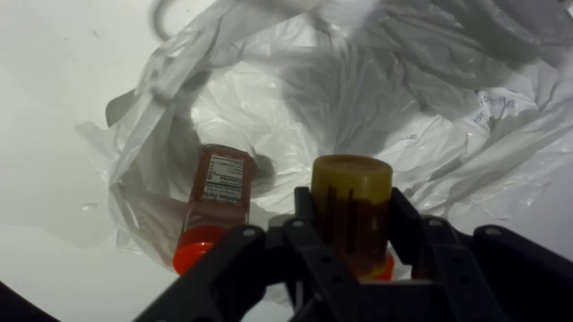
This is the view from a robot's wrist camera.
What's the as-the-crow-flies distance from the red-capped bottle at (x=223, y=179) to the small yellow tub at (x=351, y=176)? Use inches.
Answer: About 4.8in
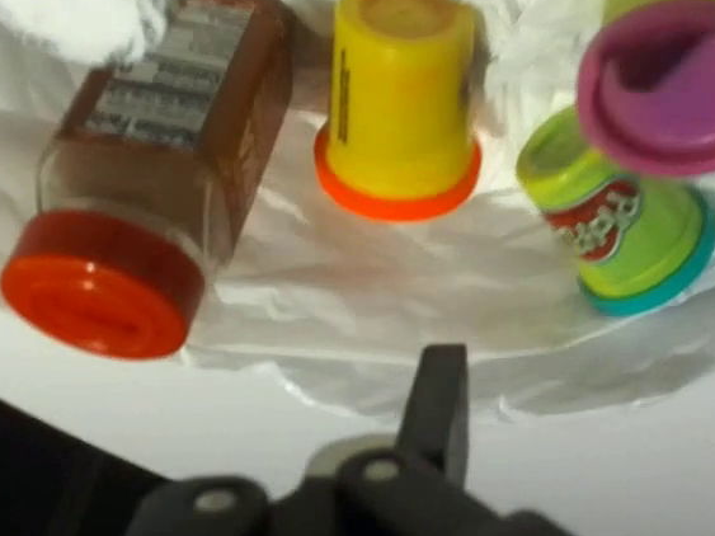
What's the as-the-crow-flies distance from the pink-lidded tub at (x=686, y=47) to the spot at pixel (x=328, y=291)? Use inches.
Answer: About 5.9in
